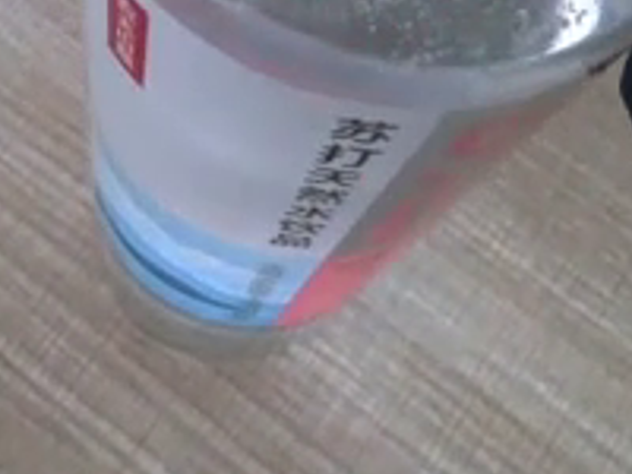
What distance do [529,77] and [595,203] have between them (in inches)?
7.28

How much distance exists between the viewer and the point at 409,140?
4.24 inches

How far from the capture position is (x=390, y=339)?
261 millimetres

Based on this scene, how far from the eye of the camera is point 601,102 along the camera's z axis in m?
0.283

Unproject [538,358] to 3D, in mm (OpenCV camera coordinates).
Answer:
(52, 29, 267)

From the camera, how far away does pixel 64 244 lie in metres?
0.250

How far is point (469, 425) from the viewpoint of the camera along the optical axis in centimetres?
26.0

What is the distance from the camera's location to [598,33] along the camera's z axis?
99 millimetres

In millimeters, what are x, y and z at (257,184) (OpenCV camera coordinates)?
(-7, -6, 121)

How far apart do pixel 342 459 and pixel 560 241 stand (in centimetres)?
7.8

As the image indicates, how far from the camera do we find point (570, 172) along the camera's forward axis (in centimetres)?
27.9

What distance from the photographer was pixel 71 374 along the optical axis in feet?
0.798

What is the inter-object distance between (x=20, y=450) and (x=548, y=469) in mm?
123

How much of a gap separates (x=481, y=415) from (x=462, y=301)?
0.089ft

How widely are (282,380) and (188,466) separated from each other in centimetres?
3.0

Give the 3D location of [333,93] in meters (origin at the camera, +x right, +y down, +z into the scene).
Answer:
(0.001, -0.014, 0.098)

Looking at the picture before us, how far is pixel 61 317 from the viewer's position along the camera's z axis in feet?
0.806
